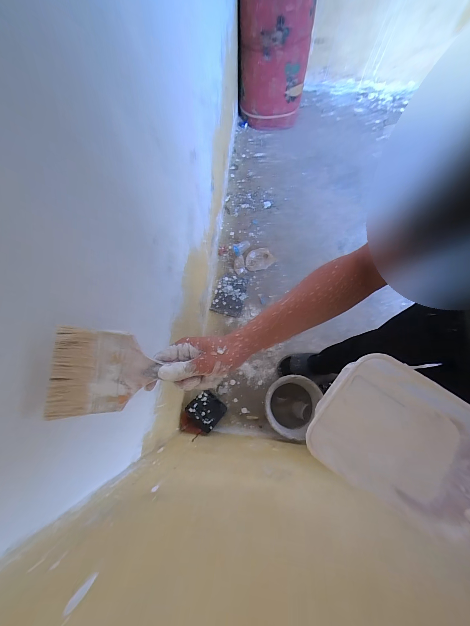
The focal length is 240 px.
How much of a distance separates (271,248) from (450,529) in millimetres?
1240

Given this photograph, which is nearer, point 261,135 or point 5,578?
point 5,578

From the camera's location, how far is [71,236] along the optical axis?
5.609 feet

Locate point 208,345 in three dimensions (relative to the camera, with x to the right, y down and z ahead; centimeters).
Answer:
(-3.6, 4.3, 32.4)

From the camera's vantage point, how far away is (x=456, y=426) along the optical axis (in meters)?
0.26

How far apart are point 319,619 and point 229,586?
92mm

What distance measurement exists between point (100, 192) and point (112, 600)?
1760 mm

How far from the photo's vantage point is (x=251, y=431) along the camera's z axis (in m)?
1.07

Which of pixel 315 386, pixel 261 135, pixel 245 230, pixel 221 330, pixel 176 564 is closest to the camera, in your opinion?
pixel 176 564

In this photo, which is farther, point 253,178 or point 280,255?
point 253,178

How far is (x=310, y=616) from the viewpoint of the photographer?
0.24 metres

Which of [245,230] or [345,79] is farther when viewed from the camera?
[345,79]

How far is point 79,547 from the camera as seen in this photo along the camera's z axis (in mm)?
260

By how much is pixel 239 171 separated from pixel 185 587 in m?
1.67

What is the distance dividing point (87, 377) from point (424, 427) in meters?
0.37

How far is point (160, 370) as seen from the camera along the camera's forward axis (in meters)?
0.30

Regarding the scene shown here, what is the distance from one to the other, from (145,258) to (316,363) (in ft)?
4.79

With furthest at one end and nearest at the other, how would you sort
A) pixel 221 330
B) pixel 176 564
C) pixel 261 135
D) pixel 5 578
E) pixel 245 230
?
pixel 261 135, pixel 245 230, pixel 221 330, pixel 176 564, pixel 5 578

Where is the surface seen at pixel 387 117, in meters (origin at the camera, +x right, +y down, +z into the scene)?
(1.031, -1.322, 1.631)

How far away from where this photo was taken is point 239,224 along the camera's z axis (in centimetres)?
138.3

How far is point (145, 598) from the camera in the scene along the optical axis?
233mm

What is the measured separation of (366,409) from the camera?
10.65 inches

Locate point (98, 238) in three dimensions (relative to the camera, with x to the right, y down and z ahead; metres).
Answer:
(-0.966, -0.528, 1.717)
